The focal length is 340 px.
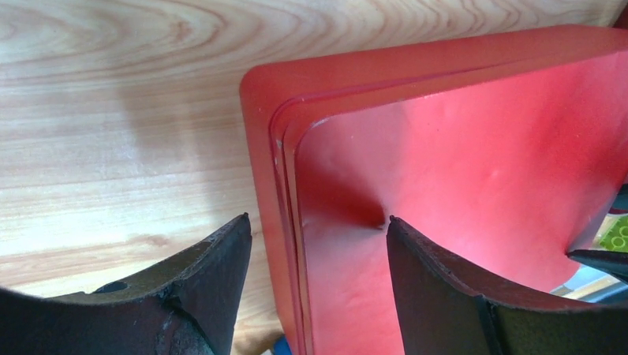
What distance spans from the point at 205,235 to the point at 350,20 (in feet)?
0.479

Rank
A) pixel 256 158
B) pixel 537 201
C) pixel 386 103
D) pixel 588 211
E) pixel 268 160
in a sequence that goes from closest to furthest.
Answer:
pixel 386 103 < pixel 268 160 < pixel 256 158 < pixel 537 201 < pixel 588 211

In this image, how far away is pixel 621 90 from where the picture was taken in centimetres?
18.3

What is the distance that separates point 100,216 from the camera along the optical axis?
0.176 metres

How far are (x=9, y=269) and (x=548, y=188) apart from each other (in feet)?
0.975

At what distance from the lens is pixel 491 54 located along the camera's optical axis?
172 mm

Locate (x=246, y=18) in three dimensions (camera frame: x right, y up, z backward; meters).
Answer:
(-0.031, 0.073, -0.157)

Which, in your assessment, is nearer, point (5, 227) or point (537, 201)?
point (5, 227)

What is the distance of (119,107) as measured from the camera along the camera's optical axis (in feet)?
0.511

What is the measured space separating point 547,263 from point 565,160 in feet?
0.327

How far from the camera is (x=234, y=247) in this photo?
0.390 feet

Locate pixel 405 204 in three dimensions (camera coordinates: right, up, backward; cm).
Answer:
(4.1, -1.2, -15.0)

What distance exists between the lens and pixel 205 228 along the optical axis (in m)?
0.203

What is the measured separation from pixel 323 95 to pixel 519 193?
0.434ft

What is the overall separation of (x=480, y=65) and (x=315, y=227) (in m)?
0.105

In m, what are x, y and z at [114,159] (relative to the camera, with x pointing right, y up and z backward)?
(-0.096, 0.009, -0.166)

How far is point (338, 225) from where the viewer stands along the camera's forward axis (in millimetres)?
138

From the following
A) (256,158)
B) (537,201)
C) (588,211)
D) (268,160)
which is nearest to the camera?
(268,160)

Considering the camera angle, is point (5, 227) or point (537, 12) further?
point (537, 12)

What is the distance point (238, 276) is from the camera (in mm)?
125

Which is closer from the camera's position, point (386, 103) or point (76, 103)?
point (386, 103)

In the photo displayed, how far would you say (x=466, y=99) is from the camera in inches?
5.41

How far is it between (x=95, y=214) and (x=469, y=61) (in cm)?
20.1
